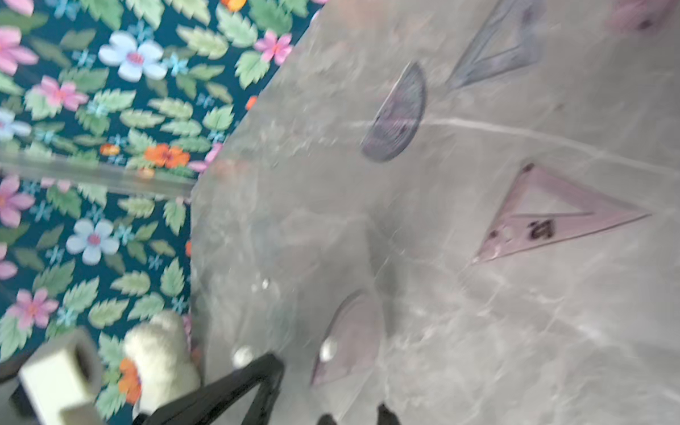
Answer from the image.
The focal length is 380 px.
Pixel <48, 78> has a depth from the camera of 596 mm.
The distance between the lens and pixel <363, 54> is 424 mm.
Along the camera's viewing axis, pixel <136, 281> is 830 mm out.
Pixel <307, 108> sits 508 mm from the camera.
Pixel <281, 16> appears at a camera distance of 541 mm.
A straight line from pixel <307, 108> to pixel <428, 21> would be 204 mm long.
